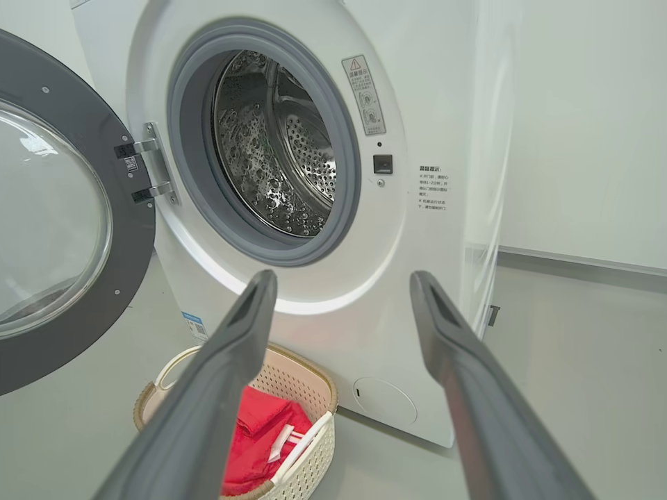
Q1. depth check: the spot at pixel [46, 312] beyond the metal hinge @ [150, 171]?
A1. no

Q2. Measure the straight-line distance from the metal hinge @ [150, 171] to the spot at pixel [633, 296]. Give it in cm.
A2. 110.8 cm

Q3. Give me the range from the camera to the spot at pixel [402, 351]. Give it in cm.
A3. 46.6 cm

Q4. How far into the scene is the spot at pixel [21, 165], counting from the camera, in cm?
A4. 40.7 cm

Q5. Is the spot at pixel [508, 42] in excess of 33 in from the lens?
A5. no

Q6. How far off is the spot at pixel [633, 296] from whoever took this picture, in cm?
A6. 82.9 cm

